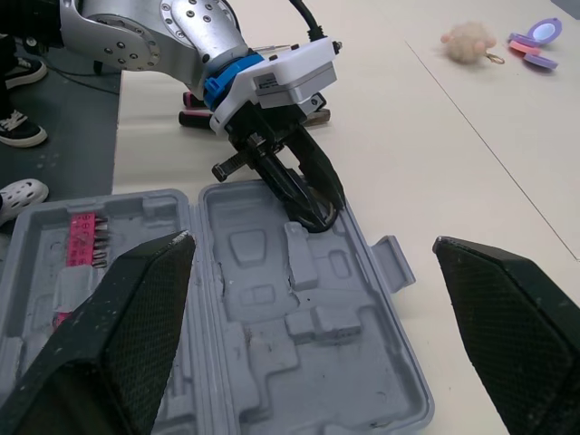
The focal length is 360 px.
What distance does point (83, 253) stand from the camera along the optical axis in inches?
9.48

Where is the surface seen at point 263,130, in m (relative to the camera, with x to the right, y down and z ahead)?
(-0.022, -0.065, 0.263)

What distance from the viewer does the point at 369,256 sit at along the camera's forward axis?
264 millimetres

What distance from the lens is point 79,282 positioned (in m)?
0.225

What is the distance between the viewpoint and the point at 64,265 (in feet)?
0.797

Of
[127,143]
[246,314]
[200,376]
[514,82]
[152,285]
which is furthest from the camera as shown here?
[514,82]

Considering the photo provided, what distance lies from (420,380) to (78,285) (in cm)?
22.2

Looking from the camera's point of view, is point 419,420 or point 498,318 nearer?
point 498,318

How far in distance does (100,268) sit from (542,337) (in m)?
0.249

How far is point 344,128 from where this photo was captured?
0.388m

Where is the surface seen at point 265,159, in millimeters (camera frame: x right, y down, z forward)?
(-20, -45, 274)

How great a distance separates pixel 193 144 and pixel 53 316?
19.4cm

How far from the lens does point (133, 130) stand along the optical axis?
35.1cm

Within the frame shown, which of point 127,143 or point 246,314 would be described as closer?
point 246,314

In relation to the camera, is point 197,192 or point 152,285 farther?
point 197,192

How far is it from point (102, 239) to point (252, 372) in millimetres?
146

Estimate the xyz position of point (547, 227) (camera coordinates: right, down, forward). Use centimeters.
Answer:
(24.7, 1.0, 33.8)

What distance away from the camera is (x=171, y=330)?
0.268 ft

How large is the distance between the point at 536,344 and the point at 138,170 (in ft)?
1.050

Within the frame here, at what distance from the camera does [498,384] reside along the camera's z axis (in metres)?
0.074

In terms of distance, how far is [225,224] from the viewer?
11.05 inches

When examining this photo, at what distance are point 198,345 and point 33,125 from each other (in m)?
1.375

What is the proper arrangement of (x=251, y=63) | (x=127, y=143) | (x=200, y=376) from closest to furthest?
1. (x=200, y=376)
2. (x=251, y=63)
3. (x=127, y=143)
